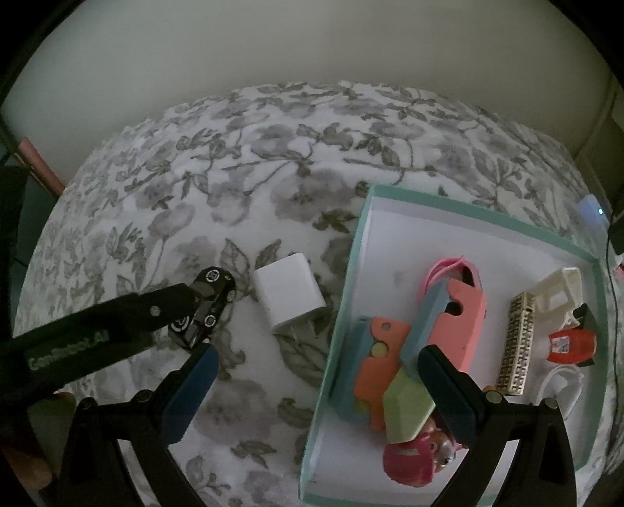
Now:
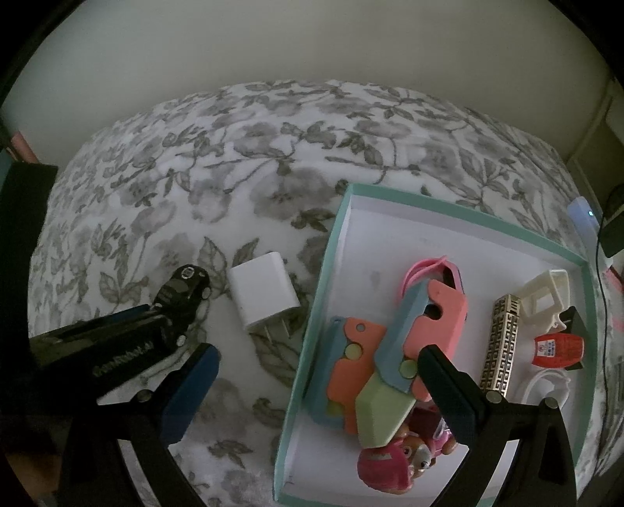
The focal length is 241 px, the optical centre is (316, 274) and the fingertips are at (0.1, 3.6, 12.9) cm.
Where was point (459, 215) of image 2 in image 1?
[476, 215]
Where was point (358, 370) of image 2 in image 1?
[384, 367]
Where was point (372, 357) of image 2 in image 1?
[398, 354]
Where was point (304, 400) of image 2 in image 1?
[330, 399]
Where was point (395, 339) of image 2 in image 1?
[419, 337]
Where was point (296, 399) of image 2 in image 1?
[324, 398]
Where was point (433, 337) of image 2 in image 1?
[454, 334]
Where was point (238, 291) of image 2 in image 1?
[264, 293]
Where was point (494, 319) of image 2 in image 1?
[511, 317]
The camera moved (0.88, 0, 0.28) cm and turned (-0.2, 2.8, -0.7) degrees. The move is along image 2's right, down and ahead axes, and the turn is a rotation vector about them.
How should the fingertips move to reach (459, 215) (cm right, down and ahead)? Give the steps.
Match in image 1: (476, 215)
Lens distortion: too large to triangulate
Estimated depth: about 17.1 cm
Right of the camera: about 12.0 cm
Down from the camera: about -5.0 cm
From the fingertips = (right, down, depth) - fingertips = (12.0, -5.0, 17.1) - (0.1, 3.6, 12.9) = (11.9, -8.6, 4.2) cm
Between the fingers? no
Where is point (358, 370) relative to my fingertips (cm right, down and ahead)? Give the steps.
Match in image 1: (384, 367)
Lens distortion: too large to triangulate
Estimated depth: about 13.0 cm
Right of the camera: about 2.5 cm
Down from the camera: about 5.5 cm
From the fingertips = (right, down, depth) - fingertips = (2.5, 5.5, 13.0) - (0.1, 3.6, 12.9) = (2.4, 1.9, 0.1) cm
Between the fingers? no
